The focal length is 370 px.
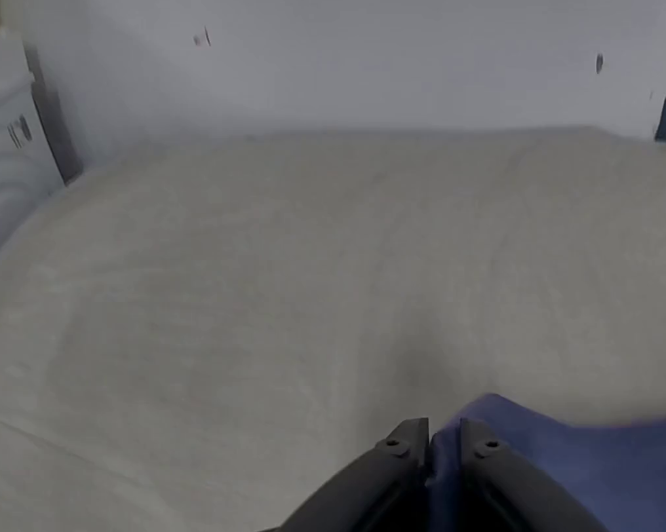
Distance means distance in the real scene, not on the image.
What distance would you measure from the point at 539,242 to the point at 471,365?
8.65 inches

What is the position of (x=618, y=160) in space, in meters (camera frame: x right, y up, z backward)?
(0.575, 0.226, -0.585)

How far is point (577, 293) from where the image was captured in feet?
1.195

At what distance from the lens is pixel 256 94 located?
35.16 inches

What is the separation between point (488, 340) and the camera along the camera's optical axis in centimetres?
34.7

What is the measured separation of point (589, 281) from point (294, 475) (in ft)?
1.285

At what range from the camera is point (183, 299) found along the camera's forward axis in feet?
1.554

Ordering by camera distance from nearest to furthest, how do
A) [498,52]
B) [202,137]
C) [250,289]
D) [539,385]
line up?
[539,385]
[250,289]
[498,52]
[202,137]

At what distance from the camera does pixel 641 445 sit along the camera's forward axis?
212mm

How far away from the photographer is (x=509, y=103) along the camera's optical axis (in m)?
0.768

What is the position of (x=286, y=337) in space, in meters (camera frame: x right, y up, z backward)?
(-0.052, -0.076, -0.400)

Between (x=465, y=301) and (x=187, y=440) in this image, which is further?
(x=465, y=301)

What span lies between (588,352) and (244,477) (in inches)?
13.96

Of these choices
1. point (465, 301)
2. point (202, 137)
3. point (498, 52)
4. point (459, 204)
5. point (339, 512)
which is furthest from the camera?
point (202, 137)

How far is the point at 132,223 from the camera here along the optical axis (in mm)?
653

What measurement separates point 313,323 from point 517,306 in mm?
227

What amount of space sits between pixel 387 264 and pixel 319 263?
0.287ft

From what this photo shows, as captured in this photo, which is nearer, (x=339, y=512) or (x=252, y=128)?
(x=339, y=512)

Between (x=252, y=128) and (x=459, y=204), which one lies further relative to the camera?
(x=252, y=128)

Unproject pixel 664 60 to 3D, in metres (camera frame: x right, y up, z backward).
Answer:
(0.783, 0.539, -0.565)

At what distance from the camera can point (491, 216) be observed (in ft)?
1.635

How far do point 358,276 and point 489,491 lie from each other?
1.261 ft

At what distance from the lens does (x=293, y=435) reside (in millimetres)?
316
